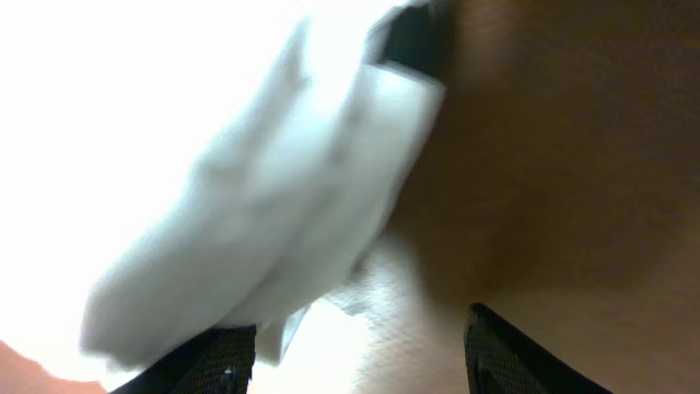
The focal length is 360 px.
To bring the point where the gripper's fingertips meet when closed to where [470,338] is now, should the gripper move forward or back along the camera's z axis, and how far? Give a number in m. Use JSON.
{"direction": "back", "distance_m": 0.021}

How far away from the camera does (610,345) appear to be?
10.1 centimetres

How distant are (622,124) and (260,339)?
4.43 inches

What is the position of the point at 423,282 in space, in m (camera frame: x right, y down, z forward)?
(0.022, 0.026, 0.110)

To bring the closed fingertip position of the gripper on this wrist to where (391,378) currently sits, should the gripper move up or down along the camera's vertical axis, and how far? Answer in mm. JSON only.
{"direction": "down", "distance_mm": 28}

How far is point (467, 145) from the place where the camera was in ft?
0.318

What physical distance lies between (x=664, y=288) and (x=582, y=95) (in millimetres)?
56

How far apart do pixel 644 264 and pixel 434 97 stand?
0.234ft

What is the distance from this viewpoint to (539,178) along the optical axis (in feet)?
0.311

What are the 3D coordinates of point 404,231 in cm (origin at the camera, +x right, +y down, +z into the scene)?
(1.6, 1.0, 10.7)

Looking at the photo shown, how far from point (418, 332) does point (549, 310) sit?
3.9 cm

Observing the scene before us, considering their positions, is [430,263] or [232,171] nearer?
[232,171]

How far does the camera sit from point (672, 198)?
0.088 m

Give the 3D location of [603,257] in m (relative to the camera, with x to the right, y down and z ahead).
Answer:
(0.068, 0.016, 0.096)

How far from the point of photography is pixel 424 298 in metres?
0.111

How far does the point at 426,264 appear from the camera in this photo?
0.108 meters

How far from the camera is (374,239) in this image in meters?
0.110

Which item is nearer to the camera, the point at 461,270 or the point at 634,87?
the point at 634,87

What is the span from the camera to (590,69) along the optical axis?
0.086 m

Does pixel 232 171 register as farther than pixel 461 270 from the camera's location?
No

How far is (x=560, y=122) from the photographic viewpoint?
0.297 ft

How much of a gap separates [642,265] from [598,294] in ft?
0.044

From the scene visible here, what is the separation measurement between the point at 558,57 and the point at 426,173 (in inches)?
1.71

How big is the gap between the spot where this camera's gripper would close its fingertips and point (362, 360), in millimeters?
35

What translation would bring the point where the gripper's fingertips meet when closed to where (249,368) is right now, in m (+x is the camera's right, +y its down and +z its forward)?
(-0.026, 0.012, -0.001)
